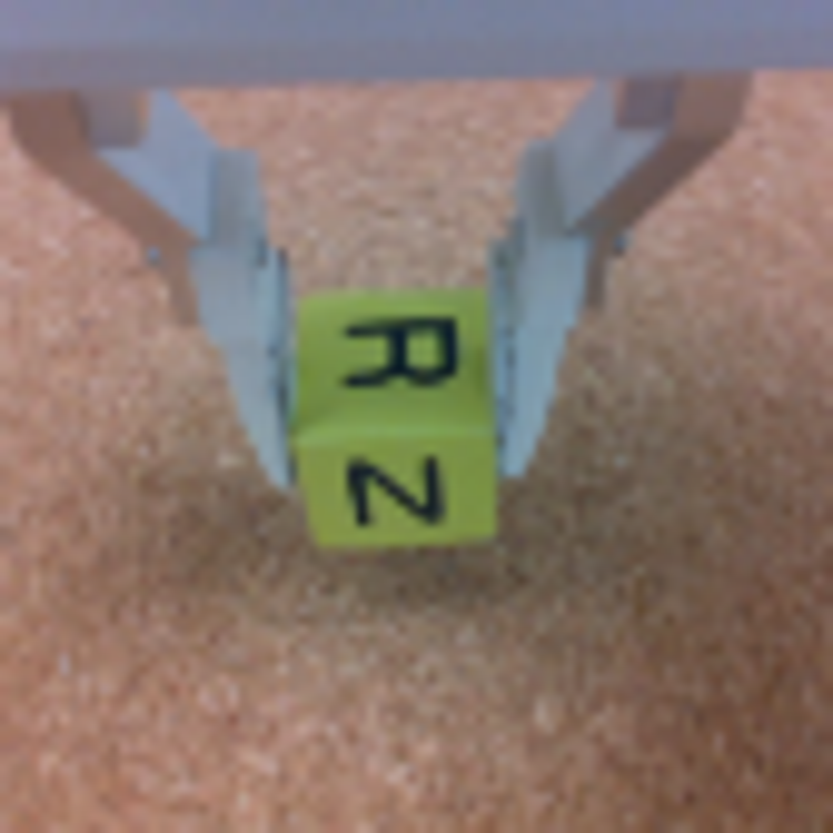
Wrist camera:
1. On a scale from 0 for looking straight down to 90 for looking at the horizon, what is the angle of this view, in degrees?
36 deg
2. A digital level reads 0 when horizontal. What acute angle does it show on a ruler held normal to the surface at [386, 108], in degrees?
90 deg
